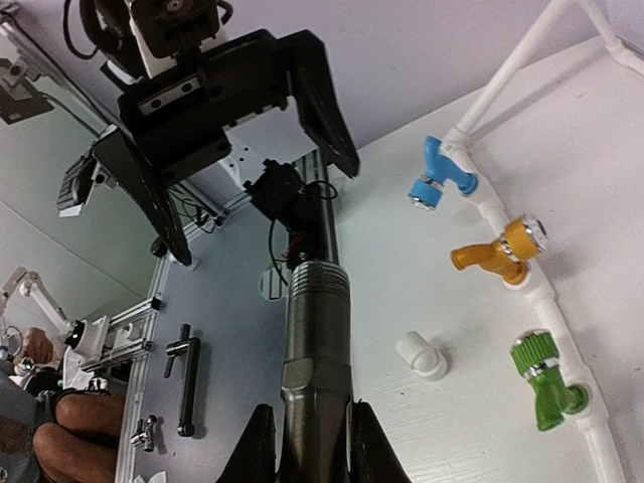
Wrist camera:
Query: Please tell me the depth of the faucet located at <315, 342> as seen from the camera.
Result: Its depth is about 9.0 cm.
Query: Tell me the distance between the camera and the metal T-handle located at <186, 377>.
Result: Approximately 57.2 cm.
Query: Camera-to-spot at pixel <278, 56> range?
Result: I'd estimate 17.6 cm.
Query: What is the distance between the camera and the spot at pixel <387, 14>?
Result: 52.2 cm.
